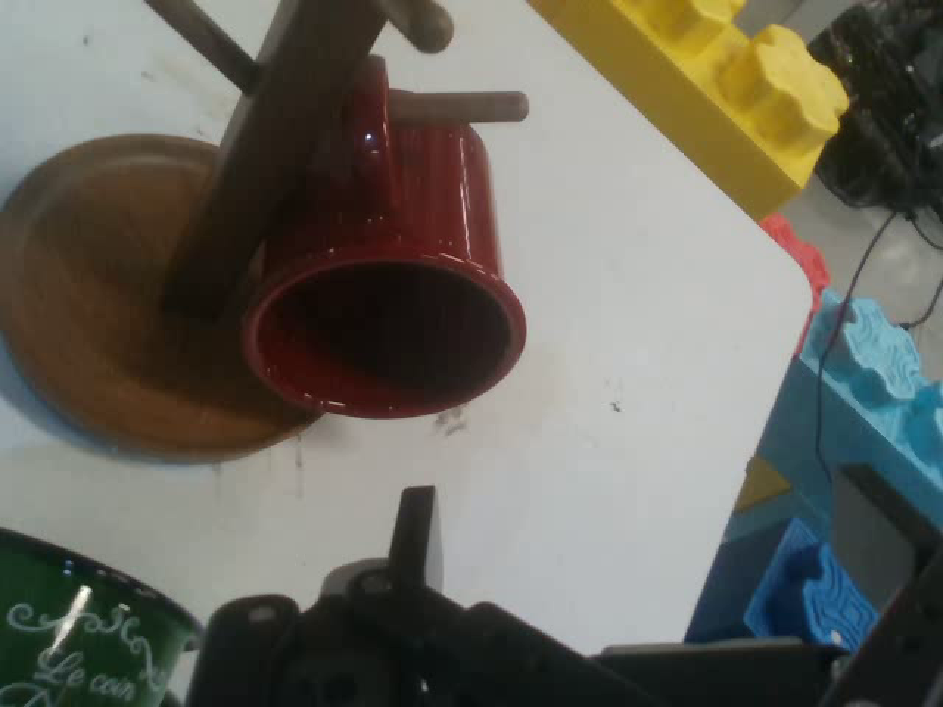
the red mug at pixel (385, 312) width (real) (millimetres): 92
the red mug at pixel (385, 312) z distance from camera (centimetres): 39
